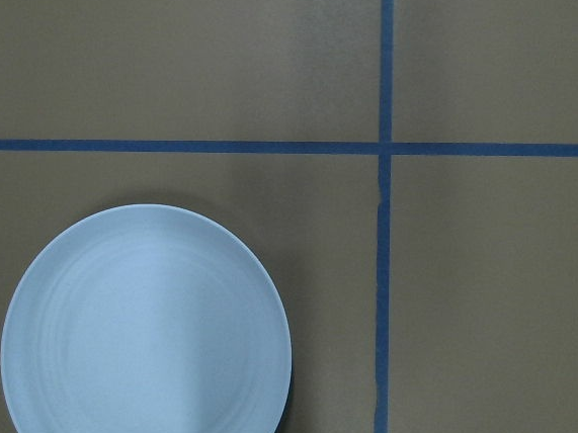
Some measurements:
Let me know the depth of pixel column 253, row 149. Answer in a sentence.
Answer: Pixel column 253, row 149 lies at roughly 39.1 cm from the camera.
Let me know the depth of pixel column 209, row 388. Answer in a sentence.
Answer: Pixel column 209, row 388 lies at roughly 37.6 cm from the camera.
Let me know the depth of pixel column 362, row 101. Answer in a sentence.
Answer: Pixel column 362, row 101 lies at roughly 38.6 cm from the camera.
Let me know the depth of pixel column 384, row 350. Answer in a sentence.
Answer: Pixel column 384, row 350 lies at roughly 36.9 cm from the camera.
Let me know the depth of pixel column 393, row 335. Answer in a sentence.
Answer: Pixel column 393, row 335 lies at roughly 36.9 cm from the camera.
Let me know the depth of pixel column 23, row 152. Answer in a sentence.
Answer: Pixel column 23, row 152 lies at roughly 40.9 cm from the camera.
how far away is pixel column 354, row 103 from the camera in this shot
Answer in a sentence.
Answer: In this image, the depth of pixel column 354, row 103 is roughly 38.6 cm.
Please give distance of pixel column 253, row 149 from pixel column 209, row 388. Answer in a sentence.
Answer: The real-world distance between pixel column 253, row 149 and pixel column 209, row 388 is approximately 19.8 cm.
